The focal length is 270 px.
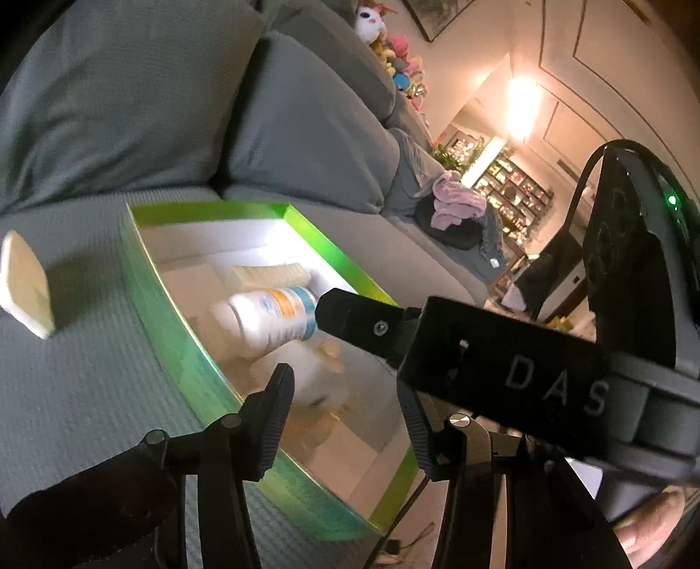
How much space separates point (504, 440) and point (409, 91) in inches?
55.49

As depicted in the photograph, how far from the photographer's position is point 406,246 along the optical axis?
0.81 metres

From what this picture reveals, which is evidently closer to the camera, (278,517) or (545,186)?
(278,517)

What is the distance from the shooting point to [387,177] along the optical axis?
807mm

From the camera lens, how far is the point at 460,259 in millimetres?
1209

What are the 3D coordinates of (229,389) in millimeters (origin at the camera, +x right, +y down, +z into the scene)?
(-56, 42, 115)

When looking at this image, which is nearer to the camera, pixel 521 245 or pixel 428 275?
pixel 428 275

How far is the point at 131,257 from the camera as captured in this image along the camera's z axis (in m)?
0.15

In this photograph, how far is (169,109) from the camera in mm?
226

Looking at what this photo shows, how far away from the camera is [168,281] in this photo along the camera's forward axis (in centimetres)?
21.4

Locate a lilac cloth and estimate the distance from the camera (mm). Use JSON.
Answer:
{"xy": [457, 199], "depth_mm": 1207}

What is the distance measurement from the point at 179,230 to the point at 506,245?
10.734 feet

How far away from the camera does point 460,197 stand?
120.8 cm

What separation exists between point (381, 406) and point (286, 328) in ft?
0.44

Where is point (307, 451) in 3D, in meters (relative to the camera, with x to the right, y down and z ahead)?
(-0.030, 0.113, 0.177)

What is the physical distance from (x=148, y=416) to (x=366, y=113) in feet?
2.51

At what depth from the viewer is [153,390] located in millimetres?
145

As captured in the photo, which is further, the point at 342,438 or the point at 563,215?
the point at 563,215
